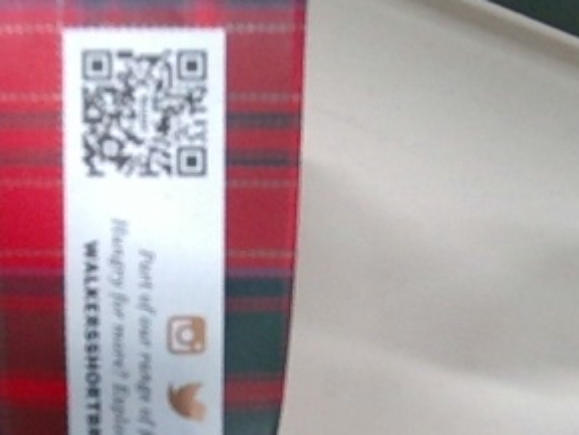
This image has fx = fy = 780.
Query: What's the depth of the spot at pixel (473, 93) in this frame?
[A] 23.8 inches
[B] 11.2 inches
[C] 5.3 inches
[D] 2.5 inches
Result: B
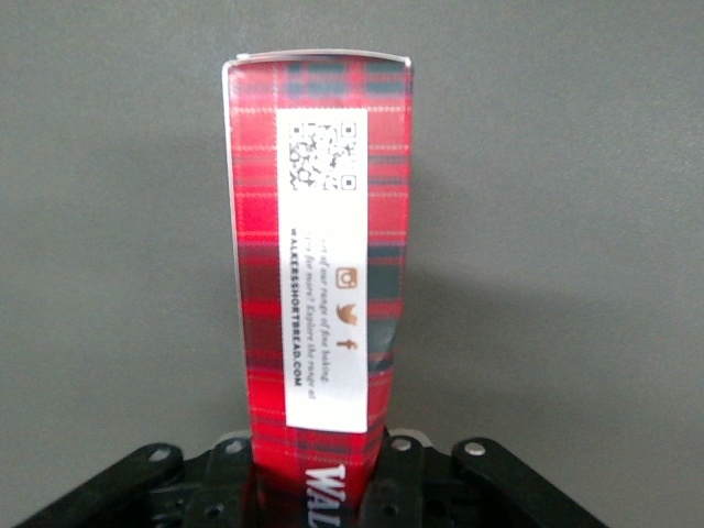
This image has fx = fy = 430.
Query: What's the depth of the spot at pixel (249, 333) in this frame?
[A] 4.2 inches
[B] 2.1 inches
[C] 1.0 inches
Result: A
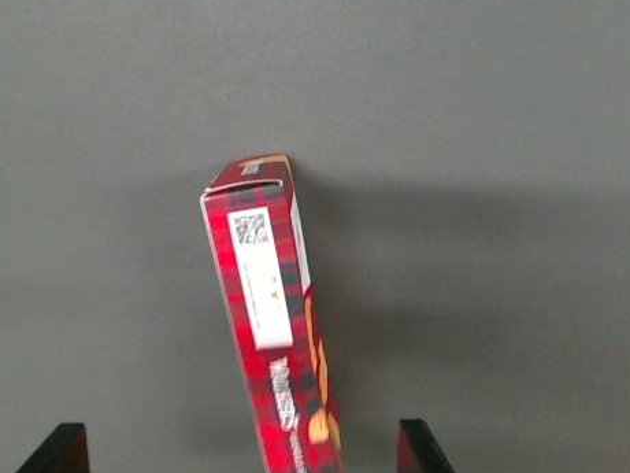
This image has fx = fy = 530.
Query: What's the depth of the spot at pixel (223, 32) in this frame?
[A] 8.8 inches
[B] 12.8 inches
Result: B
